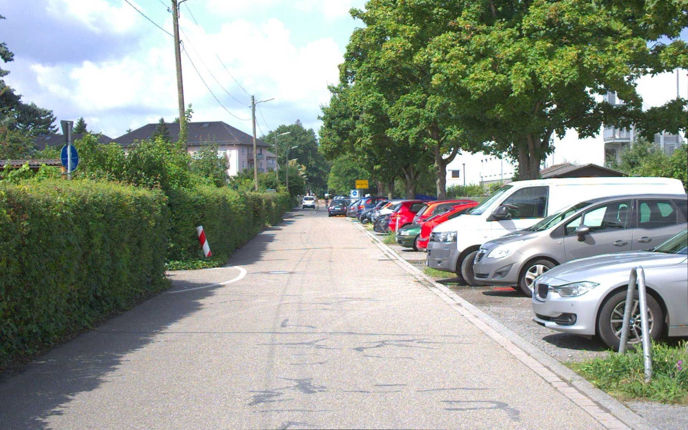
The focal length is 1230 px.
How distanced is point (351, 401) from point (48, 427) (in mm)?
2302

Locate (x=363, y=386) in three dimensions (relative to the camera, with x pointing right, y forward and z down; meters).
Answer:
(0.18, 10.14, 1.45)

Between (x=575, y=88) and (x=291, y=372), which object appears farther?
(x=575, y=88)

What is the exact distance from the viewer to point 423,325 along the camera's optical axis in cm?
1518

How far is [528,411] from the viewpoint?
894 centimetres

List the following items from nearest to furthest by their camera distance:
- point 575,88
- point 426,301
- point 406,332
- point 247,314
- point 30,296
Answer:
point 30,296, point 406,332, point 247,314, point 426,301, point 575,88

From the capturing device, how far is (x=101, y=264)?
15.2 m

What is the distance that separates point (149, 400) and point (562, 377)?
3.66 meters

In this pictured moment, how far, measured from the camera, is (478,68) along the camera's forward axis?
22.7 meters

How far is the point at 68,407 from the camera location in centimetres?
904

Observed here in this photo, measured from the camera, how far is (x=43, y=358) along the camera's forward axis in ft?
38.3

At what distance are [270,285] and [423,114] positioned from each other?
1833cm

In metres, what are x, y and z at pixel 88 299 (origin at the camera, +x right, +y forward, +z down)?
(-3.04, 14.71, 1.05)

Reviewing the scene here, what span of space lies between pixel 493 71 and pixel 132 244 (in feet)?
27.2

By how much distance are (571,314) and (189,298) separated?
8478mm

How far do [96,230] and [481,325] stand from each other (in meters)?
4.82

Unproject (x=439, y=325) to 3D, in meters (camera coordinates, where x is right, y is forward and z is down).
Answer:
(1.21, 15.20, 1.41)

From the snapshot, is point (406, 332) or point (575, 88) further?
point (575, 88)

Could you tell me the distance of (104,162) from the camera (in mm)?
26958

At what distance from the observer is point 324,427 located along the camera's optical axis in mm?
8288

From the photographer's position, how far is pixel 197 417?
870 centimetres

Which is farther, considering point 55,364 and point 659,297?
point 659,297

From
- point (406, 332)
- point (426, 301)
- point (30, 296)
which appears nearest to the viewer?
point (30, 296)
